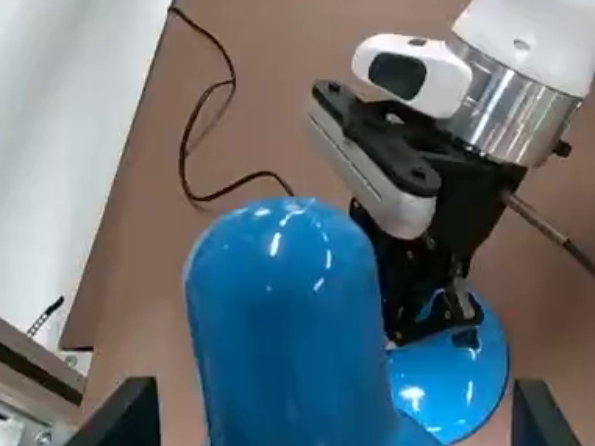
> Is the lampshade located at (x=336, y=426) less than 4.4 cm from the gripper's fingertips?
A) No
B) Yes
B)
